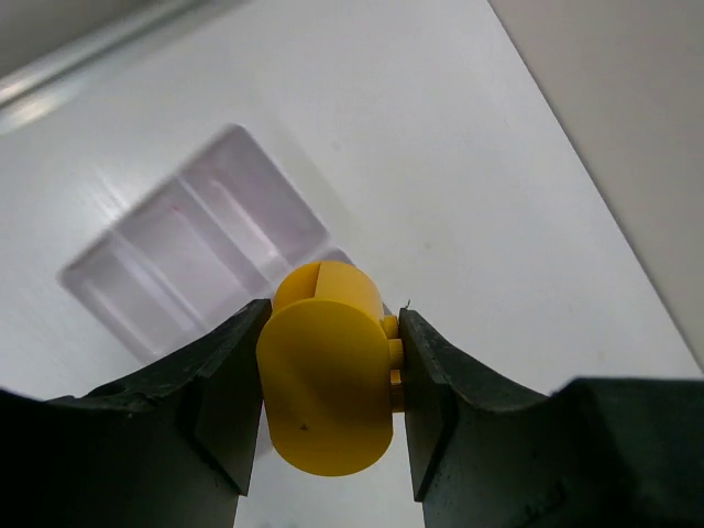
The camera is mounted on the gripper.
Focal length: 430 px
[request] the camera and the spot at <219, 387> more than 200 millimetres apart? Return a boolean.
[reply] false
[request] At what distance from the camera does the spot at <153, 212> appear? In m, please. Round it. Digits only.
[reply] 0.36
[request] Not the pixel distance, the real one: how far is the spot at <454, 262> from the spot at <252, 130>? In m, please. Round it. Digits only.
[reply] 0.25
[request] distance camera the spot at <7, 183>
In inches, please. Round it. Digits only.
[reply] 13
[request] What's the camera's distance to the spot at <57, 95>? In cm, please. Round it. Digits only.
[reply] 35
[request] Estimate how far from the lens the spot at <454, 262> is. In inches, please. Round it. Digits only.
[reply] 19
